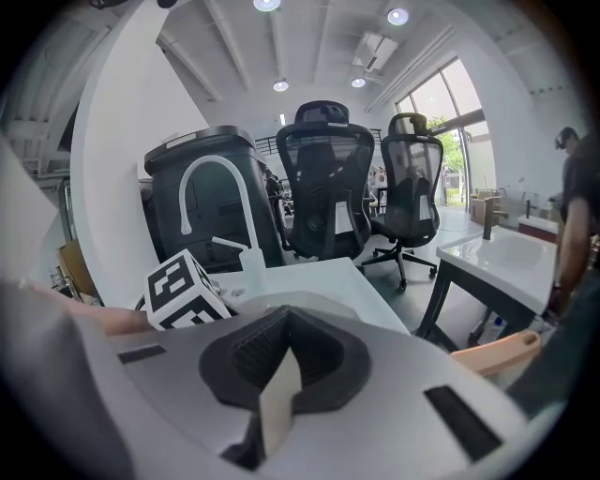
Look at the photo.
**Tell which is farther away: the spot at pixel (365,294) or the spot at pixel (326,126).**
the spot at pixel (326,126)

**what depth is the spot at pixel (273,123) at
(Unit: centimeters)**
~415.1 cm

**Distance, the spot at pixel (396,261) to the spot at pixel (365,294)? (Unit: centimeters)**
~106.7 cm

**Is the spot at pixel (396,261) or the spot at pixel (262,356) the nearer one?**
the spot at pixel (262,356)

